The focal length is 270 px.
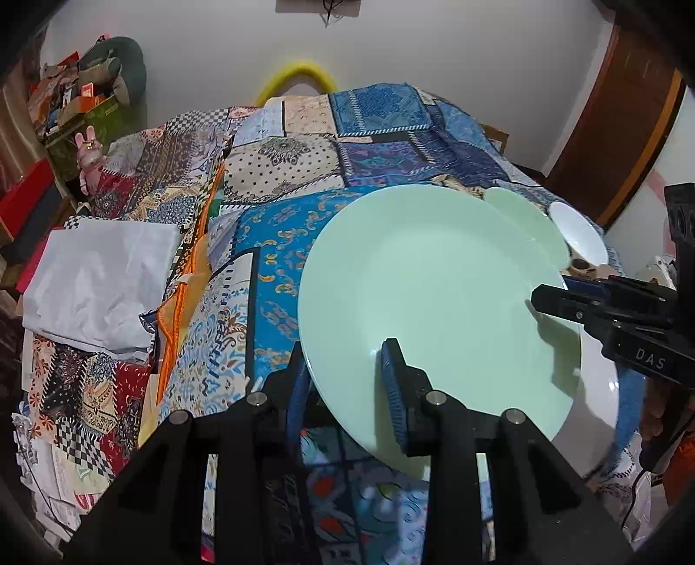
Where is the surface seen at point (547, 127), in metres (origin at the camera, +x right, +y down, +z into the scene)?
(1.612, -1.246, 1.440)

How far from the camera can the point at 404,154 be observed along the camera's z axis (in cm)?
55.3

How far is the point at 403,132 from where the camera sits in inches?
23.57

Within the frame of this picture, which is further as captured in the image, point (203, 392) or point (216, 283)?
point (216, 283)

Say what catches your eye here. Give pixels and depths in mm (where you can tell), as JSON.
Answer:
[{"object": "large mint-green plate", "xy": [434, 299], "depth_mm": 146}, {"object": "wooden door", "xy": [616, 130]}]

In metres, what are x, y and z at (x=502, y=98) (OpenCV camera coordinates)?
(1.045, -1.243, 1.267)

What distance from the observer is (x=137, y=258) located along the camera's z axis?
1.237ft

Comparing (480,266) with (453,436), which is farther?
(480,266)

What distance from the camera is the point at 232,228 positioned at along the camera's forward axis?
0.30m

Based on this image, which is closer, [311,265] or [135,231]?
[311,265]

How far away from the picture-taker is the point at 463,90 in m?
1.24

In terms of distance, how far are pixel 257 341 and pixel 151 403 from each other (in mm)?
189

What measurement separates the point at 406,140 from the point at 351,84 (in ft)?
3.14

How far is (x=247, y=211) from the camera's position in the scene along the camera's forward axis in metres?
0.32

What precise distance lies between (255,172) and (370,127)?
0.34 meters

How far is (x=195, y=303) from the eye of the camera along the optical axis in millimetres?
298

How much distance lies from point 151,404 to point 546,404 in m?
0.37

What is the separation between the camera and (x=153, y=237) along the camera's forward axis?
399 mm
